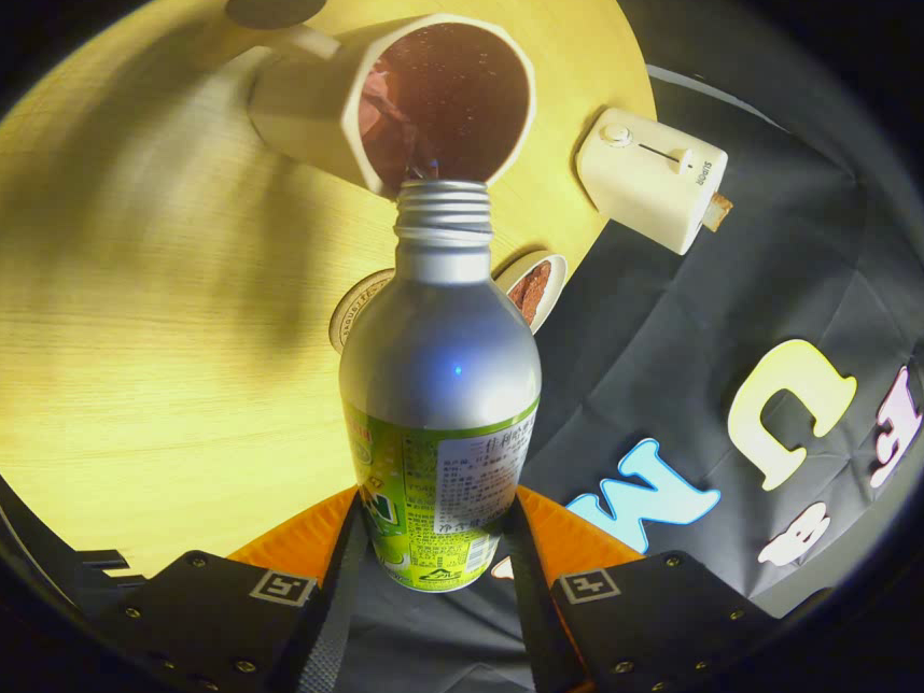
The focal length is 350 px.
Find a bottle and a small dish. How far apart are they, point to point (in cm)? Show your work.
Bottle: pixel (439, 357), depth ≈ 8.2 cm
Small dish: pixel (535, 258), depth ≈ 41.1 cm
Gap across the image ≈ 18.1 cm
Depth gap = 41.1 − 8.2 = 32.9 cm
Straight-line distance = √(gap across the image² + depth gap²) = √(18.1² + 32.9²) = 37.6 cm
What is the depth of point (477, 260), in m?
0.088
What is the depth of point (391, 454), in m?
0.092
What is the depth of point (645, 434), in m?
0.609
